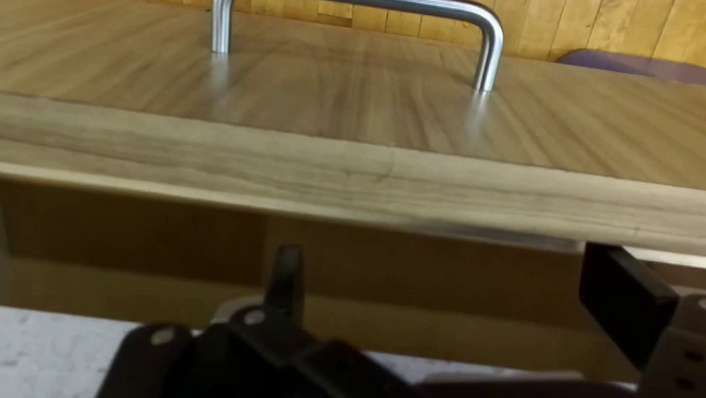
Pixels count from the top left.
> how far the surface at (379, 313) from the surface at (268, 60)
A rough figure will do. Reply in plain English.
Best guess: 15 centimetres.
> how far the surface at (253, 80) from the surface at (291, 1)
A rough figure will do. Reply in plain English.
Best guess: 77 centimetres.
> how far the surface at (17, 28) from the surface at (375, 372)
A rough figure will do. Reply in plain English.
Best guess: 18 centimetres.
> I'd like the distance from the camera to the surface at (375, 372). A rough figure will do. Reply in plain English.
Maybe 9 centimetres.
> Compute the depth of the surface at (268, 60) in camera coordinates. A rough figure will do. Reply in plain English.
It's roughly 20 centimetres from the lens.
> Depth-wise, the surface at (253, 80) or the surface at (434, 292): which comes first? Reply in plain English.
The surface at (253, 80).
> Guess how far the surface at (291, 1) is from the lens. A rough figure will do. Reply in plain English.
Its depth is about 88 centimetres.
